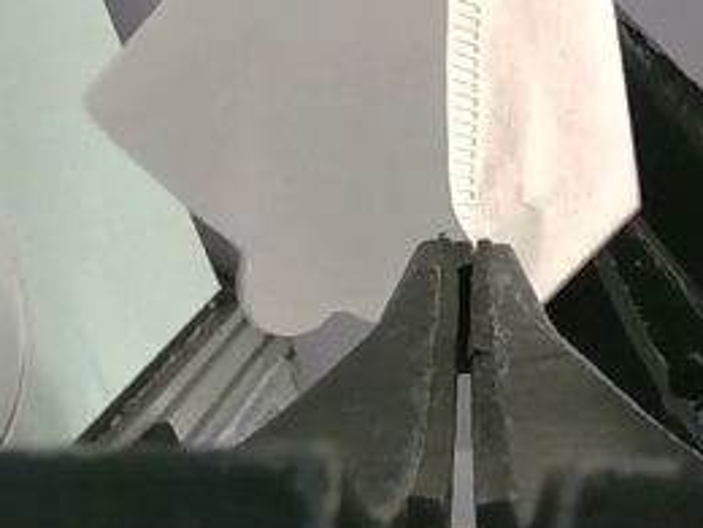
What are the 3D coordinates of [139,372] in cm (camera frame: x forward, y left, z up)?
(79.3, 14.9, -7.5)

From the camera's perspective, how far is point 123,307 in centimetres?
79.0

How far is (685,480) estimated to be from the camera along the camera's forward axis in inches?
1.35

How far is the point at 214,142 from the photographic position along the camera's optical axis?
20.9cm

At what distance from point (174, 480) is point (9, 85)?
733 mm

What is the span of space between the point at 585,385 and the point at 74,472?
63mm

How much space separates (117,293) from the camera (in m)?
0.786

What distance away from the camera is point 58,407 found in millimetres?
710

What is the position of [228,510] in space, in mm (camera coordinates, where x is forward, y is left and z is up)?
(35, 4, -8)

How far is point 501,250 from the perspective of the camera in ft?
0.446

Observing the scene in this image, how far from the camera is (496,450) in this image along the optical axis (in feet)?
0.260

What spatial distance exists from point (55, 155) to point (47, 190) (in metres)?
0.028

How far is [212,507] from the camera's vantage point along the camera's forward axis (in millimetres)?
35

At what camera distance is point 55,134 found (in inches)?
29.73

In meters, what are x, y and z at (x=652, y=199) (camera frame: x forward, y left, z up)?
(0.219, -0.064, 0.014)
